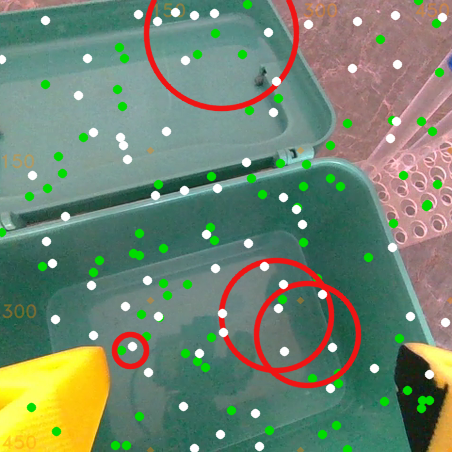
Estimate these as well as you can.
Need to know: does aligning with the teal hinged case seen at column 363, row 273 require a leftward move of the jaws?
no
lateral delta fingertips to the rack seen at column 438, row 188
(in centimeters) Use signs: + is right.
16.9
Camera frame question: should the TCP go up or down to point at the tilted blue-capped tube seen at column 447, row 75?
up
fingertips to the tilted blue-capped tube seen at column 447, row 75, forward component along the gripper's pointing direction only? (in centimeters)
14.8
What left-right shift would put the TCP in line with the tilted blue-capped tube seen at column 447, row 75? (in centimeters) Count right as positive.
10.7
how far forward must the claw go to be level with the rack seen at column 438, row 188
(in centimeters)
24.6
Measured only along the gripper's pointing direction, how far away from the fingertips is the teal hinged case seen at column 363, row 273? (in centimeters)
11.4
